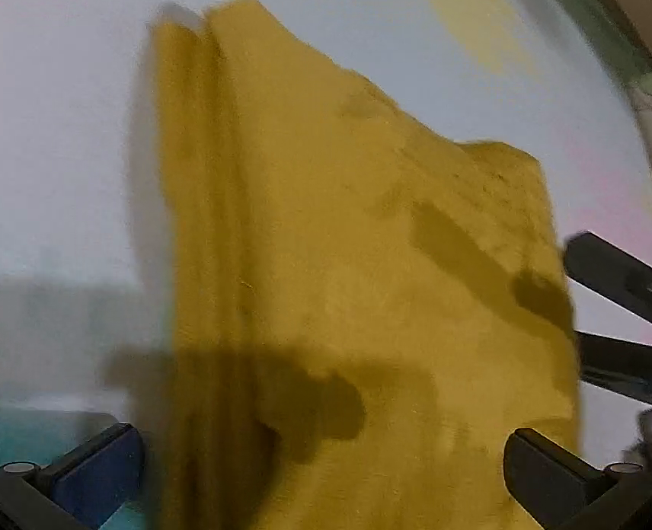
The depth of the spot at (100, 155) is 168 mm.
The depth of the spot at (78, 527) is 73 mm.
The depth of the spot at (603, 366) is 264 mm.
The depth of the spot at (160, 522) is 133 mm.
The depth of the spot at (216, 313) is 159 mm.
